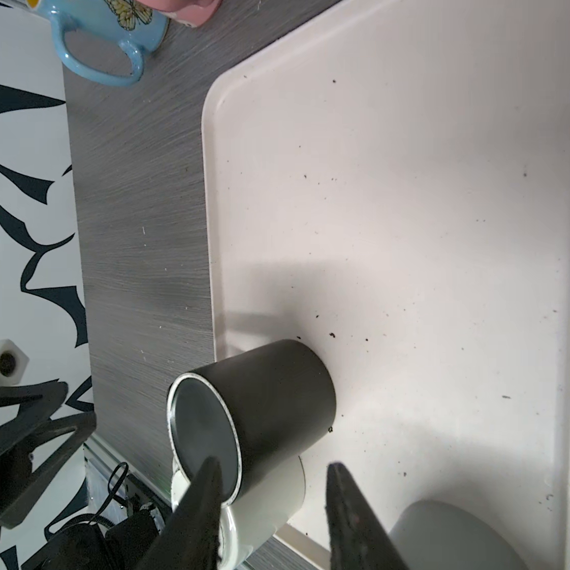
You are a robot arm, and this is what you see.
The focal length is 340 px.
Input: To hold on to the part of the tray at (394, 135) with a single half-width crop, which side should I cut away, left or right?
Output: left
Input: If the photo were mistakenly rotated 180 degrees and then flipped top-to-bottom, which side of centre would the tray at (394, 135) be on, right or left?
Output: left
